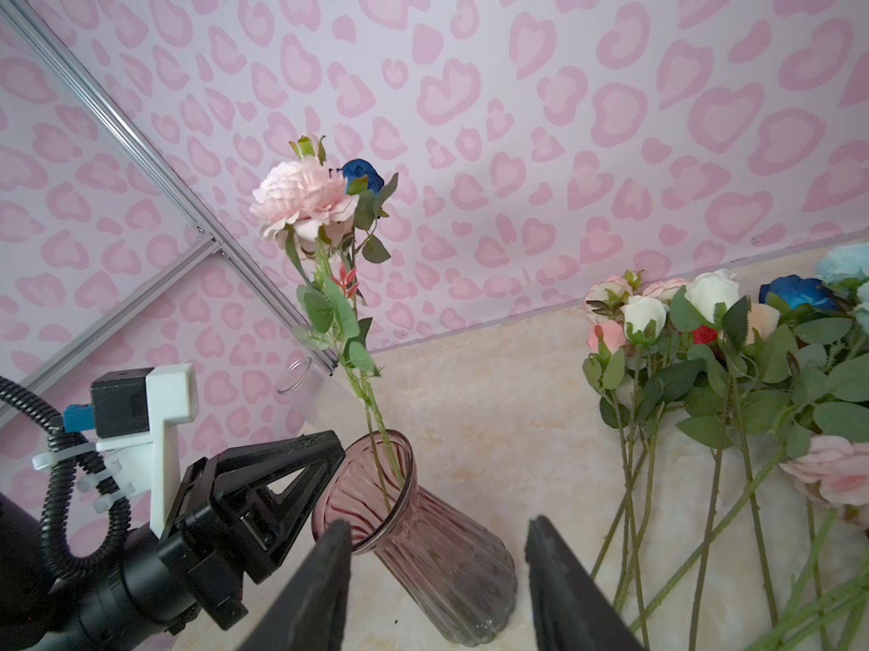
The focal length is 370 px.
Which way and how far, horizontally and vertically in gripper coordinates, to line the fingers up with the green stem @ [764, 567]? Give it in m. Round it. Right 0.27 m, then down 0.20 m
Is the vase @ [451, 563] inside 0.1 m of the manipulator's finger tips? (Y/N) N
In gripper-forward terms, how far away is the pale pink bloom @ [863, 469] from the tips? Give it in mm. 130 mm
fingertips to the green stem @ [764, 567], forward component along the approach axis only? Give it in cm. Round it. 12 cm
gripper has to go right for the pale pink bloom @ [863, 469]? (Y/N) Y
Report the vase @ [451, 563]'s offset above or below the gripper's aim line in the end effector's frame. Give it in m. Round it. Down 0.23 m
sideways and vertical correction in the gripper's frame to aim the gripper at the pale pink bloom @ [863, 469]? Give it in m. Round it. Right 0.31 m, then down 0.12 m
